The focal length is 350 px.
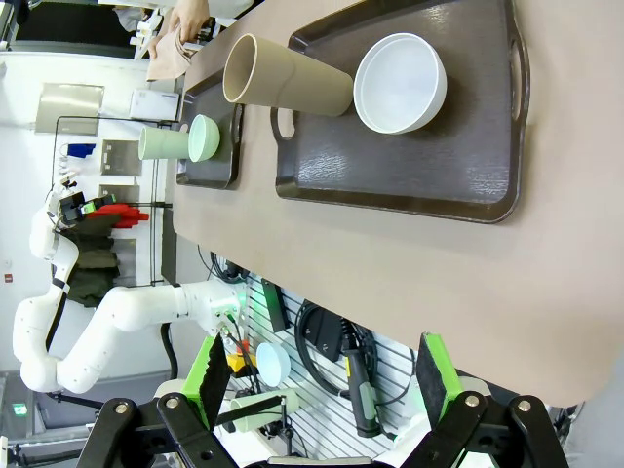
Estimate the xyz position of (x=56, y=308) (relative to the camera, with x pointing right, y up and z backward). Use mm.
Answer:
(-781, -204, -867)

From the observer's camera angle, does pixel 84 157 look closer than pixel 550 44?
No

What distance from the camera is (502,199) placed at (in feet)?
1.01

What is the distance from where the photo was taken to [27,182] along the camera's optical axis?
3.15m

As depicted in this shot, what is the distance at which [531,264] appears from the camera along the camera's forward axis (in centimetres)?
29.1

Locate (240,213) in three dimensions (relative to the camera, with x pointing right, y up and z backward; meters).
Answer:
(-0.152, 0.060, -0.736)

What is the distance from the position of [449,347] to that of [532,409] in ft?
0.98

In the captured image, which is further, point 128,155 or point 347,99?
point 128,155

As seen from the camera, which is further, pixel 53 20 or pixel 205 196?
pixel 53 20

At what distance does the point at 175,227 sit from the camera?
1.11 m

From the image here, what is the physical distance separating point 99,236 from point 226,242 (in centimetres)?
367.6

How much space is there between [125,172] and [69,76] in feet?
4.74

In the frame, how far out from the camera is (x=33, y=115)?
3032mm

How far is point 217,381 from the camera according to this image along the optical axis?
123mm

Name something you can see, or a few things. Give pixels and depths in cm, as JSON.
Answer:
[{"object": "tan-brown tumbler", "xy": [287, 78], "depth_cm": 38.1}, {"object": "white bowl", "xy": [400, 82], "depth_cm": 38.2}]

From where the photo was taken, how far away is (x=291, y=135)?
1.920 ft

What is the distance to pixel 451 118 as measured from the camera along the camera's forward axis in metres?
0.35

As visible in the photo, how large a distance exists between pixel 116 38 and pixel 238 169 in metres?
4.23
